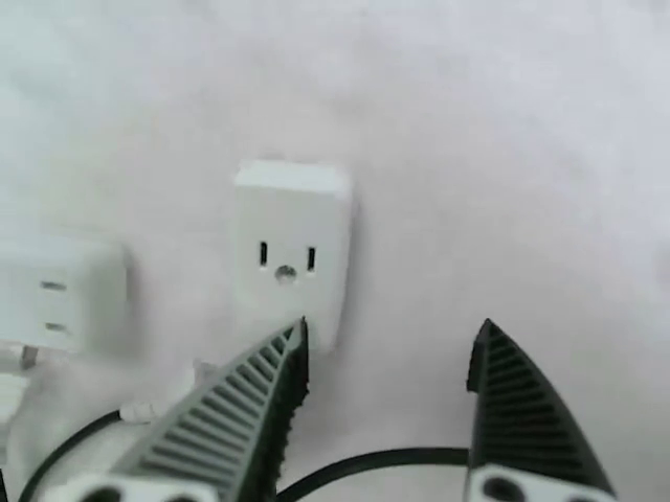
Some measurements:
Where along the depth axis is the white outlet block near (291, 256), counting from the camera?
0.125 metres
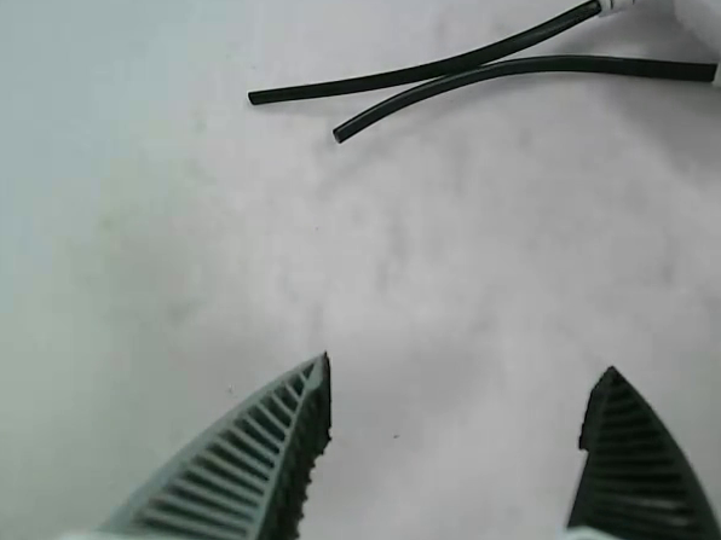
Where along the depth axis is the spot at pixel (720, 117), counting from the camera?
0.169 metres
